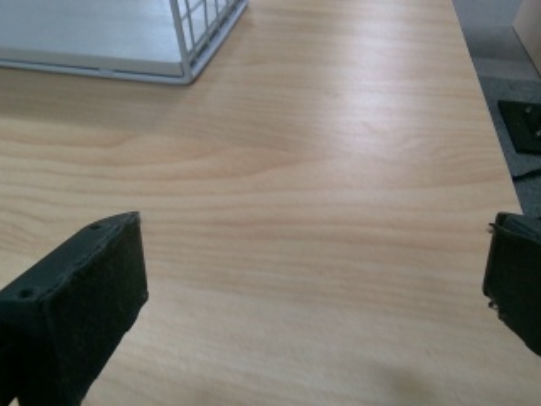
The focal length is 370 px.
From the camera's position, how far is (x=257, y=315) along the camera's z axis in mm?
139

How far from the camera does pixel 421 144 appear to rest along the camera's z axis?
20.3 cm

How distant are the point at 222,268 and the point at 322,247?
0.043 m

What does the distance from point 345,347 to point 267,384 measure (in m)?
0.030

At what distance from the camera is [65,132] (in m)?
0.220

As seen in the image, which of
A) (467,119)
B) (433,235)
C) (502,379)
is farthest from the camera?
(467,119)

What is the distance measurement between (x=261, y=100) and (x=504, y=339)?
182 mm

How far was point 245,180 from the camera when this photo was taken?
0.188m

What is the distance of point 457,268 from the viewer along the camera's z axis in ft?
0.485

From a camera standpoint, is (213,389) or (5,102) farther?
(5,102)

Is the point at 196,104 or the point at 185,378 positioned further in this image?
the point at 196,104

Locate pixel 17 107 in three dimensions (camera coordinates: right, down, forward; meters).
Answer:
(-0.162, -0.061, 0.240)

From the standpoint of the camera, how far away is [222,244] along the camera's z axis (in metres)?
0.162

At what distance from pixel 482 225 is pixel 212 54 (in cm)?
21.6

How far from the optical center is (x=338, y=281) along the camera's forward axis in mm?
147

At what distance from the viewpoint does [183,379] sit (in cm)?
12.5

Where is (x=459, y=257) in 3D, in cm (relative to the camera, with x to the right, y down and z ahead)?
(7.9, 2.3, 15.1)

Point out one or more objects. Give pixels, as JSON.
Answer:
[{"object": "white wire basket", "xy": [205, 32]}]
